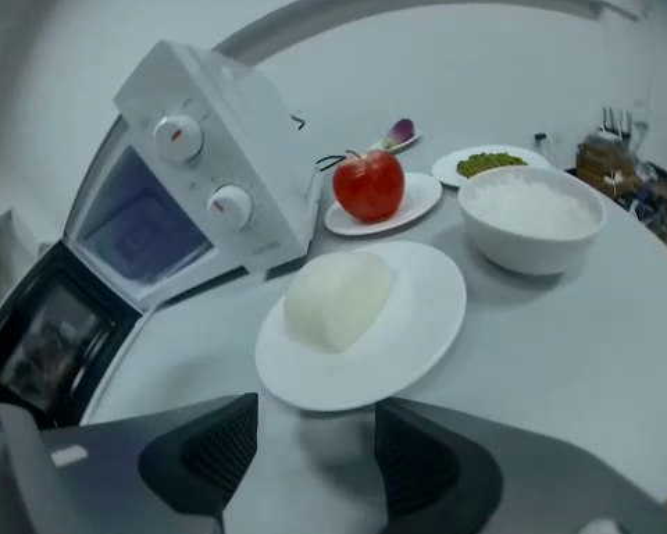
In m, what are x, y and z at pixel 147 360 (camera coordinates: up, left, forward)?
(-0.144, 0.301, 0.245)

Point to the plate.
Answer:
(428,333)

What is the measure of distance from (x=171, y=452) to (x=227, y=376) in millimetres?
148

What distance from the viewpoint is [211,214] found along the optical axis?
7.07 inches

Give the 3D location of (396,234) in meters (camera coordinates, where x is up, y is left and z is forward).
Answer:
(0.036, -0.068, 0.223)

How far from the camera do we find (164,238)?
0.463 meters

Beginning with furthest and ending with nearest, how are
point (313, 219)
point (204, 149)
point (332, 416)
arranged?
point (313, 219) > point (204, 149) > point (332, 416)

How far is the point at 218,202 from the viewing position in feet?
0.565

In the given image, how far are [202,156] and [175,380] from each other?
247mm

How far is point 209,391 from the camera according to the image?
0.160m

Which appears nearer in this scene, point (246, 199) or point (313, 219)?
point (246, 199)

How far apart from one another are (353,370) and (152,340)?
0.388 meters

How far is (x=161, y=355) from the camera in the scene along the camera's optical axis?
24.0cm

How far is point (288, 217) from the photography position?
210 mm

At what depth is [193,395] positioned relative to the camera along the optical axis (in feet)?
0.535

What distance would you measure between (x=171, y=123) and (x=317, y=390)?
0.224m

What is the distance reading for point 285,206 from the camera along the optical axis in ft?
0.694

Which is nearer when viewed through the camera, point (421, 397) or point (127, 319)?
point (421, 397)
